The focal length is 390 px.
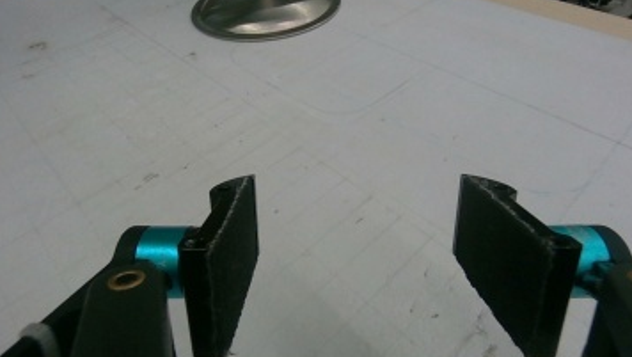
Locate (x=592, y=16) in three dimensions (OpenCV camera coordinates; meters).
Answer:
(0.244, -0.143, 0.342)

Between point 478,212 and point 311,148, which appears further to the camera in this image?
point 311,148

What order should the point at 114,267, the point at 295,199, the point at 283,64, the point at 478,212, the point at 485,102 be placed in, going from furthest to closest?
1. the point at 283,64
2. the point at 485,102
3. the point at 295,199
4. the point at 478,212
5. the point at 114,267

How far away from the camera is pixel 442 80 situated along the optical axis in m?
0.282

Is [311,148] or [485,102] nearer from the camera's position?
[311,148]

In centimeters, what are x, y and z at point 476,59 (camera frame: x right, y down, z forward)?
(12.4, -9.2, 29.9)

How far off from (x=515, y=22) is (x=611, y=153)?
0.550ft

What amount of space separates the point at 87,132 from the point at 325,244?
0.626 feet

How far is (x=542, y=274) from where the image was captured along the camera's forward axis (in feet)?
0.231

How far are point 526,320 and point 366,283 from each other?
0.335 ft

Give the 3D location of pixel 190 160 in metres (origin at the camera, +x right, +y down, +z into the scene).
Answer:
(-0.078, -0.011, 0.240)

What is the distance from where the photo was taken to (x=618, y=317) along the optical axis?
59mm

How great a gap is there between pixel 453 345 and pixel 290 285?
0.074 meters

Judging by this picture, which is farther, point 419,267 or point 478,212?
point 419,267

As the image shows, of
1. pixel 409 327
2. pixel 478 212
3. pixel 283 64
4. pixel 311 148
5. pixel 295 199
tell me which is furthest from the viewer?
pixel 283 64

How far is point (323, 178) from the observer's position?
222 mm

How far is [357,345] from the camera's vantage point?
15.5cm

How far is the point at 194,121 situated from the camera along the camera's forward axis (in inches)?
10.53

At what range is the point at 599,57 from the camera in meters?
0.290

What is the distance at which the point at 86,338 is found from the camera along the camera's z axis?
53 millimetres

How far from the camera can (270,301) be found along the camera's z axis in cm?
17.2

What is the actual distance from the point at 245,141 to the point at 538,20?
27.9 centimetres

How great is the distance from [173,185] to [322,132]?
0.097 meters
